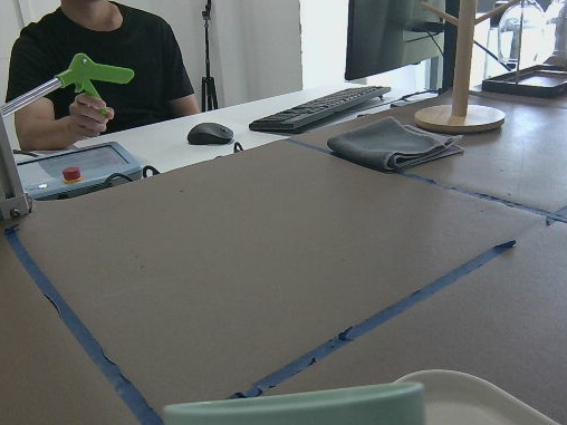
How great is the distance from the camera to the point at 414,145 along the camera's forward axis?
66.4 cm

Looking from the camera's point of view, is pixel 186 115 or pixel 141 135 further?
pixel 186 115

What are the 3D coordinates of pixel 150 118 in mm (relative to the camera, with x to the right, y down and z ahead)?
(-384, -270, 1492)

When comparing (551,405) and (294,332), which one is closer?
(551,405)

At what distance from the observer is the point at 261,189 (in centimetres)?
59.3

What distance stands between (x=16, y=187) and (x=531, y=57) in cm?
102.7

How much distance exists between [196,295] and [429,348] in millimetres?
172

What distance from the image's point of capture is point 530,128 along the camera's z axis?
747mm

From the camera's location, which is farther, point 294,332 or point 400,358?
point 294,332

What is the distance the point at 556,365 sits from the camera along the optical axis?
30.1cm

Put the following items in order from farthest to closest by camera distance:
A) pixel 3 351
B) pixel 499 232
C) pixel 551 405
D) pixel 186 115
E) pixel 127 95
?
1. pixel 186 115
2. pixel 127 95
3. pixel 499 232
4. pixel 3 351
5. pixel 551 405

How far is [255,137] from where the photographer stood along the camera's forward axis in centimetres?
119.2

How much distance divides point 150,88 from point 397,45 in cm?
72.8

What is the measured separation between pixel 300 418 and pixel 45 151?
1.190 m

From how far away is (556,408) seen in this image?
0.270 meters

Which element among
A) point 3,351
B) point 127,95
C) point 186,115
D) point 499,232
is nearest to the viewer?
point 3,351

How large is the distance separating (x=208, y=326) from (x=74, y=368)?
8.9 centimetres

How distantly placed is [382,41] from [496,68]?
27.4cm

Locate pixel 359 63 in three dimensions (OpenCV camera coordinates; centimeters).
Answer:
(14.5, -28.5, 100.9)

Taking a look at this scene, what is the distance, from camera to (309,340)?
13.11 inches

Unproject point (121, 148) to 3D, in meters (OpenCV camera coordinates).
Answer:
(-0.327, -0.128, 1.039)

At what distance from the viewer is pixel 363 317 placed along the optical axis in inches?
13.91

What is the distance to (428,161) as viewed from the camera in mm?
640
